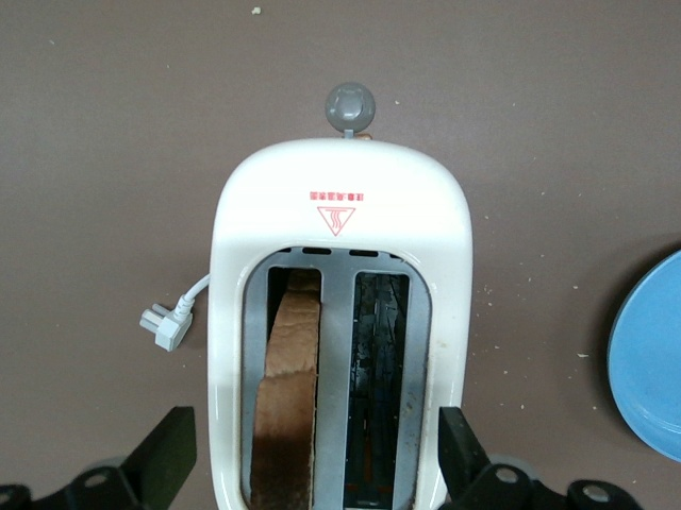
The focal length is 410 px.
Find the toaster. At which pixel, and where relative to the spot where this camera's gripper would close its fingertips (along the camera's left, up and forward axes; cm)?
(341,244), offset (-0.9, 6.9, 2.4)

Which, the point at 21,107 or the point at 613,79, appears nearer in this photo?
the point at 613,79

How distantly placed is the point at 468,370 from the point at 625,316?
133mm

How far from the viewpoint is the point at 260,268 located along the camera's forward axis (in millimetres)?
195

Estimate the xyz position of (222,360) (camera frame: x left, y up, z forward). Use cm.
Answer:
(5.9, -4.9, 20.0)

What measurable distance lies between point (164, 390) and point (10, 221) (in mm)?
201

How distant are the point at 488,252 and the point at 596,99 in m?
0.146

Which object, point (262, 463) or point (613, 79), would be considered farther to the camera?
point (613, 79)

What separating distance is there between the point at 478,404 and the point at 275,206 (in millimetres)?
280

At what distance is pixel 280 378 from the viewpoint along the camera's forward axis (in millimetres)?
143

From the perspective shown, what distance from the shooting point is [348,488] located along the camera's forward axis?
0.709 feet

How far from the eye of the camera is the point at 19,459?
39.3cm

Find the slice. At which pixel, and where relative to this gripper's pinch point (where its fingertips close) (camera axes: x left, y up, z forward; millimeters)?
[288,394], offset (8, 17, -26)

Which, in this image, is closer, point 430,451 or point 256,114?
point 430,451

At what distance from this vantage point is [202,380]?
0.372 meters

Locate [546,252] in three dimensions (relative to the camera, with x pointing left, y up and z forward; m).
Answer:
(-0.169, 0.006, 0.343)

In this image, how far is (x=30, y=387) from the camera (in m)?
0.382

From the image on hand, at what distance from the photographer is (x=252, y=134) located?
33.9 cm

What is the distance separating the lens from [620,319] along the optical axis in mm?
323
